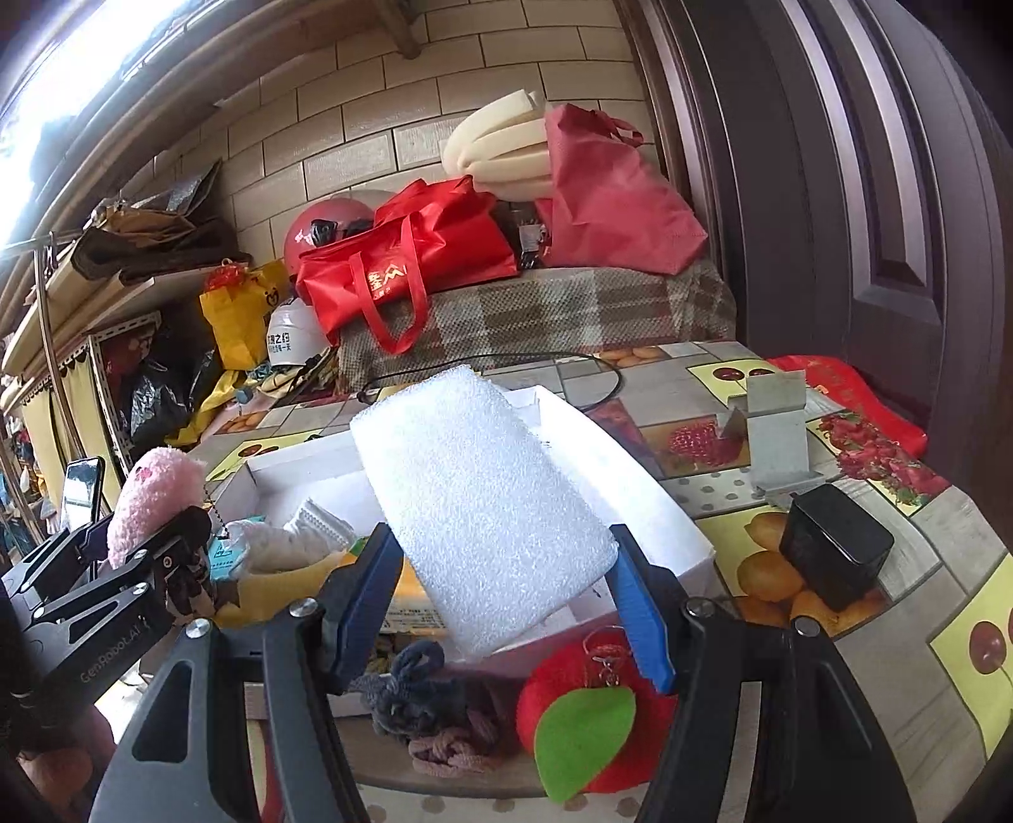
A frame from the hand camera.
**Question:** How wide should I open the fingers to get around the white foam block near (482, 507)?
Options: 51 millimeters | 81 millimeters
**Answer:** 51 millimeters

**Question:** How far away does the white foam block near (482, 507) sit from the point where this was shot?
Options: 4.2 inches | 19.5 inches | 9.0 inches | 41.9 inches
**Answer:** 4.2 inches

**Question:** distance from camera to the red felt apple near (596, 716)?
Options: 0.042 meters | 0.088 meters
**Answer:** 0.088 meters

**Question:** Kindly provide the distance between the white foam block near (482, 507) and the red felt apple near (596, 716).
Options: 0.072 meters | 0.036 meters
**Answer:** 0.072 meters

